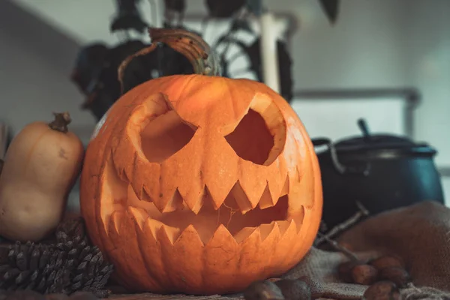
width of the white candle at pixel (x=269, y=52)	26 mm
the orange pumpkin at pixel (x=200, y=180) → the white candle at pixel (x=269, y=52) length	464 mm
the black cooking pot at pixel (x=376, y=175) real width	172 mm
